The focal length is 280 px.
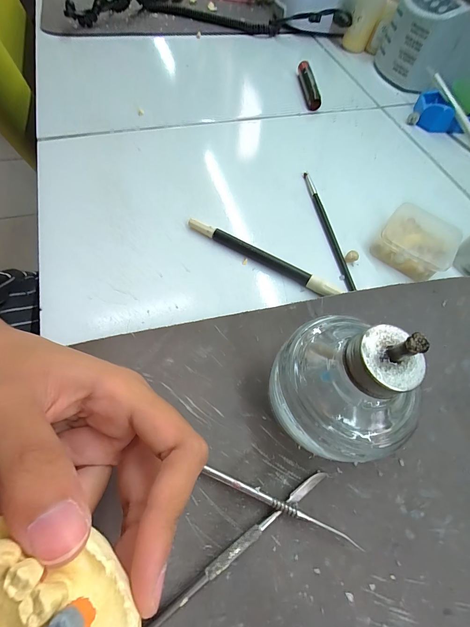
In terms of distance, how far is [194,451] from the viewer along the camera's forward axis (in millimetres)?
104

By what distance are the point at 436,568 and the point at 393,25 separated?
21.19 inches

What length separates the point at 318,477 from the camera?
0.156 meters

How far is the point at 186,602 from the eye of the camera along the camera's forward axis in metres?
0.128

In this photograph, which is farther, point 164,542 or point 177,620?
point 177,620

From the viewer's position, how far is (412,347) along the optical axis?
0.333ft

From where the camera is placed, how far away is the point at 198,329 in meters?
0.188

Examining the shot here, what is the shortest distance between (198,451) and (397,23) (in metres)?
0.518

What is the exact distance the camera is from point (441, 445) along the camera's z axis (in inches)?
6.59

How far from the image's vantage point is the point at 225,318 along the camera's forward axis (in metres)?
0.193

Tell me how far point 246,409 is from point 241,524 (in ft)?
0.185

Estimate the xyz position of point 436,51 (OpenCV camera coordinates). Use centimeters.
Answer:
(23.2, -30.2, 32.7)

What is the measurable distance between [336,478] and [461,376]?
0.368ft

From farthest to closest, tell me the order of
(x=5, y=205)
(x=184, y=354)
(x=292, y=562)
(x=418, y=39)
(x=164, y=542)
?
(x=5, y=205), (x=418, y=39), (x=184, y=354), (x=292, y=562), (x=164, y=542)

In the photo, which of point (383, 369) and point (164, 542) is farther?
point (383, 369)

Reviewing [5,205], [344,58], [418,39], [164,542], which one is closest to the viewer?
[164,542]

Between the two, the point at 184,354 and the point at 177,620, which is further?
the point at 184,354

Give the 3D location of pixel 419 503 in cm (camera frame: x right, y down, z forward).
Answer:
(10.0, 10.3, 15.4)

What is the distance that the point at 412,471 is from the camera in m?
0.161

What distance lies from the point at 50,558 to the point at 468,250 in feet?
1.029

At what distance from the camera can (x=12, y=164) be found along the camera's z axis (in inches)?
53.81

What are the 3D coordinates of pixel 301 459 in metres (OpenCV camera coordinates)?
(0.038, 0.083, 0.161)
